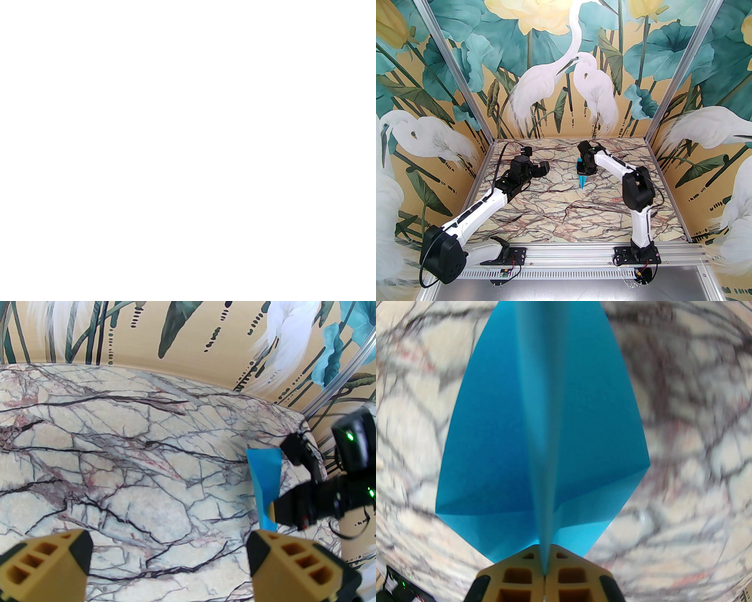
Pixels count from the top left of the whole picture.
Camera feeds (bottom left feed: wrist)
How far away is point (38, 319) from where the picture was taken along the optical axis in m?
0.283

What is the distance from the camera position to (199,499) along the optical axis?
336mm

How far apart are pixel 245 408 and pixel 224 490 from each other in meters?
0.273

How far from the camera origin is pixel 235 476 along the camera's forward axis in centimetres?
38.8

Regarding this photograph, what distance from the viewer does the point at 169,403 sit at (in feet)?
1.406

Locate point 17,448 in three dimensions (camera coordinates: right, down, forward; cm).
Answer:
(-26.9, 0.5, 26.1)

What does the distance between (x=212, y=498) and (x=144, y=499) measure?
125mm

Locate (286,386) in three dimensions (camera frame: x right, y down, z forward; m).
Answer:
(0.409, -0.210, 0.570)

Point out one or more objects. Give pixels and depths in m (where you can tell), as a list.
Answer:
- metal frame post (338, 386)
- paper plane (264, 483): 0.286 m

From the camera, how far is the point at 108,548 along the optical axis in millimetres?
245

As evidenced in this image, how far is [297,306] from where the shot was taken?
30.3 cm

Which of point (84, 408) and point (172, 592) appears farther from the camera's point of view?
point (84, 408)

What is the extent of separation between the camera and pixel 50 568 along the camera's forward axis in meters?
0.051

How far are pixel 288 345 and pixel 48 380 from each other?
0.628m

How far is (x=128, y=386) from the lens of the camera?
0.415m

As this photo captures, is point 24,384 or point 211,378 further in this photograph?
point 211,378

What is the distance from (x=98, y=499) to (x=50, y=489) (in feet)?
0.263

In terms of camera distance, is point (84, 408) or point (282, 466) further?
point (282, 466)
